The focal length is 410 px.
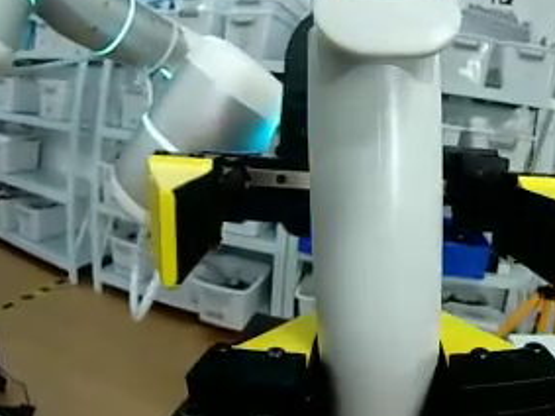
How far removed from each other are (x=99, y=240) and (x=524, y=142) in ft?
7.64

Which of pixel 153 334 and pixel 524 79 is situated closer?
pixel 524 79

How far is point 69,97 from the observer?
7.421 feet

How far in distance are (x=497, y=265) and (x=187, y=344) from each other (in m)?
1.54

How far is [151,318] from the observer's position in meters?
2.15

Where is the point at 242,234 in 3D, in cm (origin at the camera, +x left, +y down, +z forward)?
(17.6, 13.0, 204.0)

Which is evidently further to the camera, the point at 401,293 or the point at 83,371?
the point at 83,371

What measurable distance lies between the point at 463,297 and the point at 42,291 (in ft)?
8.14

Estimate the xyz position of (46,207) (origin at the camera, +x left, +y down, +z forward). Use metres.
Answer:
(1.679, 0.039, 2.638)

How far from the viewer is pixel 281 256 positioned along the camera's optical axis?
1.96 meters

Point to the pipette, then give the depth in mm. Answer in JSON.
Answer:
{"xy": [377, 354], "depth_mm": 74}

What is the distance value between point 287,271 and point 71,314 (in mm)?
1231

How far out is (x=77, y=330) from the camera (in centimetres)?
189.6

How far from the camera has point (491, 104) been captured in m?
1.80

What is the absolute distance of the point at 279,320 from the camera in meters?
0.74

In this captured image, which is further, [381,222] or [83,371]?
[83,371]

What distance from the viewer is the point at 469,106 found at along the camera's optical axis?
1.87 m

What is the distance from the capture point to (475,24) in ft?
6.46
